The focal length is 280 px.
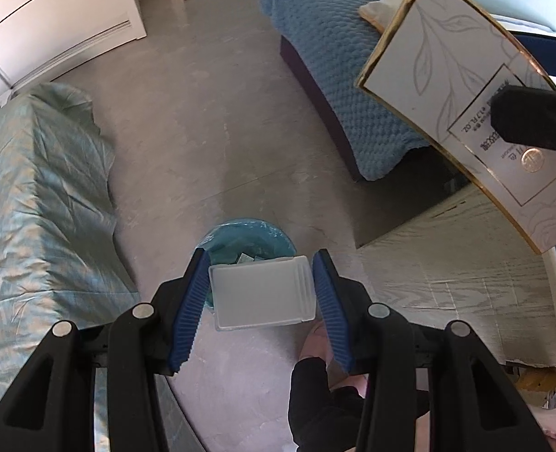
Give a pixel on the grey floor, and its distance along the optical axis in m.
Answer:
(215,113), 0.966 m

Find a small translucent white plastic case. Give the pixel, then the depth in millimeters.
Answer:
(262, 295), 119 millimeters

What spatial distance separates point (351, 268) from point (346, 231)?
4.71 inches

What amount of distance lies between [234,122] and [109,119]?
20.40 inches

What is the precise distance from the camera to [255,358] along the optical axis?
79.6 cm

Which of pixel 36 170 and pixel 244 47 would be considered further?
pixel 244 47

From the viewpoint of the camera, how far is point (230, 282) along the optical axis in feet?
0.391

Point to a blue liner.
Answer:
(247, 238)

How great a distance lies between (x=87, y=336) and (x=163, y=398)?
0.780 metres

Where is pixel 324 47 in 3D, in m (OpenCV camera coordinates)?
(0.135, -0.484, 0.655)

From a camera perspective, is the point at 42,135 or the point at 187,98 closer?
the point at 42,135

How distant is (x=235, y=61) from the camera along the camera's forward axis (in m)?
1.030

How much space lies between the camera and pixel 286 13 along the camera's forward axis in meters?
0.729

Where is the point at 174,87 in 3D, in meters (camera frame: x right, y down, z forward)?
(-0.416, -0.550, 0.980)

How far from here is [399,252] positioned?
0.617 m

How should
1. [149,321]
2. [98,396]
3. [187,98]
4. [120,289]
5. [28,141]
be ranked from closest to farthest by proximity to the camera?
[149,321] < [98,396] < [28,141] < [120,289] < [187,98]

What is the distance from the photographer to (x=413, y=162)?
978 mm

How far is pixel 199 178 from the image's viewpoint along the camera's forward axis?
90.3cm

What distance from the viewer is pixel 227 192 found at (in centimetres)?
90.1

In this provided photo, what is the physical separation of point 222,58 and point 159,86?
0.296m
